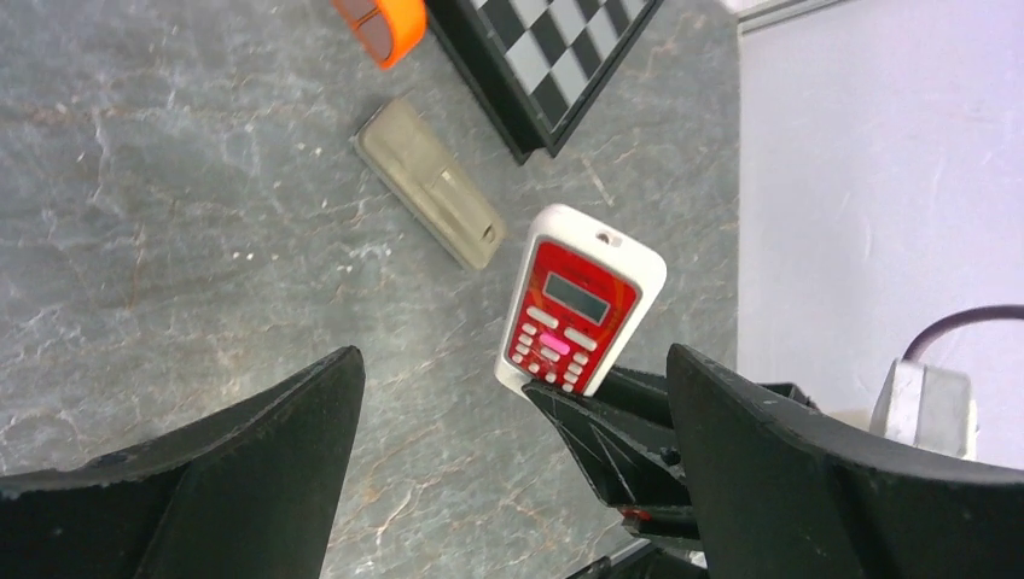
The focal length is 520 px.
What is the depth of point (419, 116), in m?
0.373
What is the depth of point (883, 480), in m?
0.060
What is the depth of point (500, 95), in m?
0.399
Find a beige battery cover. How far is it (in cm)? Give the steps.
Location: (400, 147)
Opposite edges: (373, 117), (493, 252)
Apparent span = √((493 - 373)² + (252 - 117)²) = 181 px
Physical span ≈ 12.7 cm
Distance from the camera = focal length × physical span / apparent span = 520 × 12.7 / 181 = 36.5 cm
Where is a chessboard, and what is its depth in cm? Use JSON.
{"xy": [535, 48], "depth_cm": 40.5}
